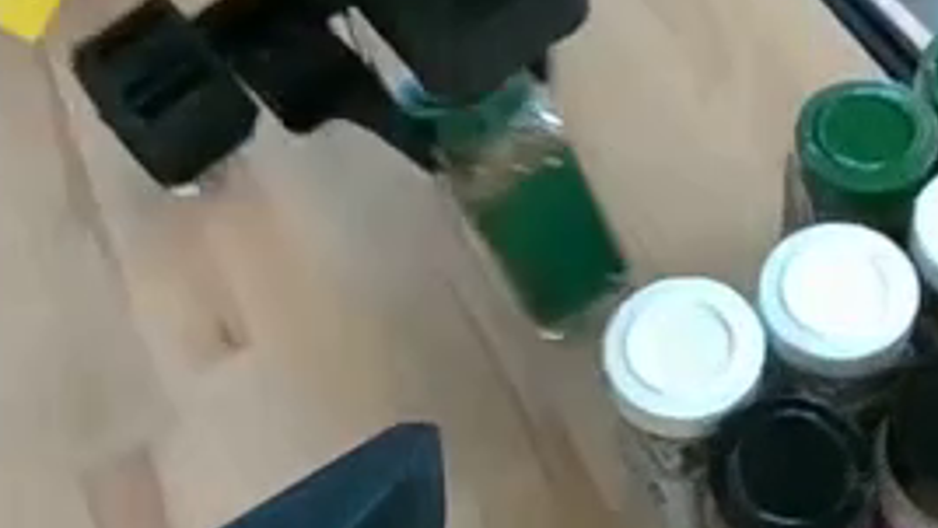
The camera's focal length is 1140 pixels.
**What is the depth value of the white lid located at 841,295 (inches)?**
12.6 inches

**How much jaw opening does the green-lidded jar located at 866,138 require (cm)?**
4.3 centimetres

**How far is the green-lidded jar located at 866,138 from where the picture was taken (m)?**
0.349 metres

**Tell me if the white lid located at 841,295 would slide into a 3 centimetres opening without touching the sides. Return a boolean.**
False

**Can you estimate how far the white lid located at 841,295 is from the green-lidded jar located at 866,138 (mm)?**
58 millimetres

